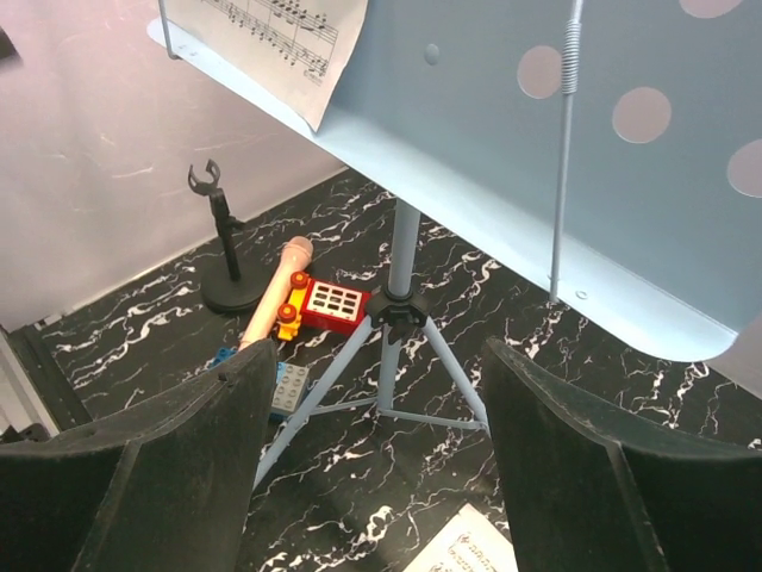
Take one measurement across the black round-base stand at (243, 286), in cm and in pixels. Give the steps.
Real span ≈ 10.3 cm
Endpoints: (202, 283), (266, 289)
Span in the image = √((266 - 202)² + (289 - 283)²) = 64 px
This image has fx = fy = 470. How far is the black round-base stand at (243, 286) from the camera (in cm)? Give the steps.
Depth = focal length · real span / span in the image = 470 · 10.3 / 64 = 75.6 cm
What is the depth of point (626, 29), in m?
0.160
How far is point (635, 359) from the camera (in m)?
0.711
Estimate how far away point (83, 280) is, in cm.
75.5
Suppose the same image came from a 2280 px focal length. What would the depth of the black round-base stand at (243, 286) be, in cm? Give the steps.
Depth = focal length · real span / span in the image = 2280 · 10.3 / 64 = 366.9 cm
